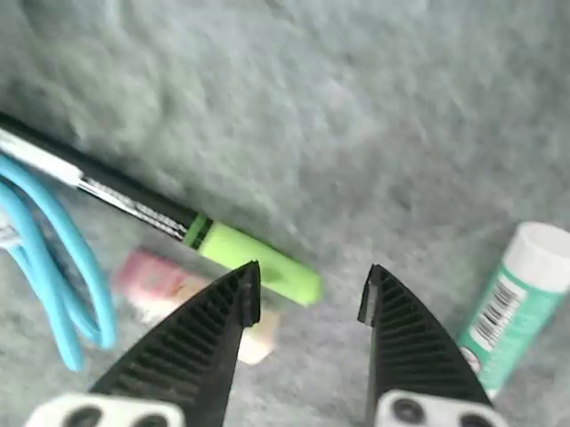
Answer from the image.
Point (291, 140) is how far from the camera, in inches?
4.9
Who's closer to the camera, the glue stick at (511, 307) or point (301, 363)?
glue stick at (511, 307)
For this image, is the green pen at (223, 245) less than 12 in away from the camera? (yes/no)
yes
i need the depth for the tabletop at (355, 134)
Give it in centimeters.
12.2
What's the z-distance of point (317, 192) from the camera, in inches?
5.2
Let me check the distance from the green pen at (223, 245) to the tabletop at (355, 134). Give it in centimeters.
5.3
